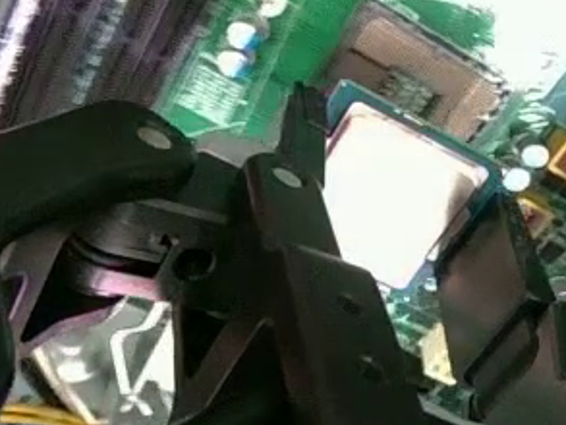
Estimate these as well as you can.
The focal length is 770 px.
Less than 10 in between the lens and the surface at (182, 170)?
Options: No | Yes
Yes
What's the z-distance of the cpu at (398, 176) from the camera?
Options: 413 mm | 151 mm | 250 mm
151 mm
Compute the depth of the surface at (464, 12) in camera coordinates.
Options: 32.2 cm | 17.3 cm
17.3 cm
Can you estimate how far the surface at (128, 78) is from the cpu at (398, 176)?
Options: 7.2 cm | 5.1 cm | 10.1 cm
7.2 cm
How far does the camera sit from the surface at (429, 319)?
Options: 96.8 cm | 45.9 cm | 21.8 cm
21.8 cm
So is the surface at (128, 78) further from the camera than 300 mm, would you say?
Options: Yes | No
No
